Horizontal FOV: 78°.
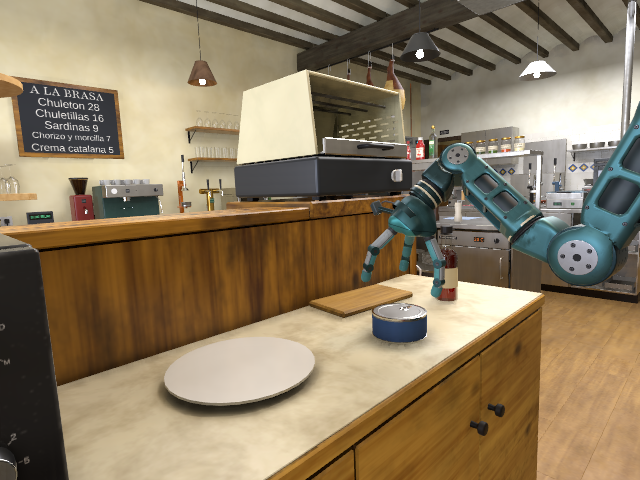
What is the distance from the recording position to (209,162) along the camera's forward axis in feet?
16.135

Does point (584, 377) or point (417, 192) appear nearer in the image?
point (417, 192)

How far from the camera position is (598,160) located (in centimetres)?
401.5

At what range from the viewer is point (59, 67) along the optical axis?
3.760m

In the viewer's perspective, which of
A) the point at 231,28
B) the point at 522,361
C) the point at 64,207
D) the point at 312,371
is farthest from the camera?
the point at 231,28

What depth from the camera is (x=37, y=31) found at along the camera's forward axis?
3624 millimetres

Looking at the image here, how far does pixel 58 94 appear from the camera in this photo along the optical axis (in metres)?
3.751

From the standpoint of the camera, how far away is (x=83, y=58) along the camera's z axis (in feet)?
12.776

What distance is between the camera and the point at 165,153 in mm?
4524

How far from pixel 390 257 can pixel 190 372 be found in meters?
0.812

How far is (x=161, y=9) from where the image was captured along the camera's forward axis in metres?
4.391

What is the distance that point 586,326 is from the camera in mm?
3258

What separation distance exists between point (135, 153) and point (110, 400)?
4219mm

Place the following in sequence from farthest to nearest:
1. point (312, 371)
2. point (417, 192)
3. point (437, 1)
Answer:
point (437, 1) → point (417, 192) → point (312, 371)

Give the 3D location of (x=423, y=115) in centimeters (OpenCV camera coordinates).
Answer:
(213.4, -256.6, 818.4)

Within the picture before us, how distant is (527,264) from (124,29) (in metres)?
4.467

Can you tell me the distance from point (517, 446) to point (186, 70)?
486.9 cm

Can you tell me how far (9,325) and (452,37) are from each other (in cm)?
662.2

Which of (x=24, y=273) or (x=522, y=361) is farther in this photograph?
(x=522, y=361)

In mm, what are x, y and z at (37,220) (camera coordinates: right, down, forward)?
(-2566, -177, 3607)

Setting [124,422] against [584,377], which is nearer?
[124,422]

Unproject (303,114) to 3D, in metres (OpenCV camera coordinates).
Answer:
(-0.045, -0.343, 1.086)

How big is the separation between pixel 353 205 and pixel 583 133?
672.4 cm
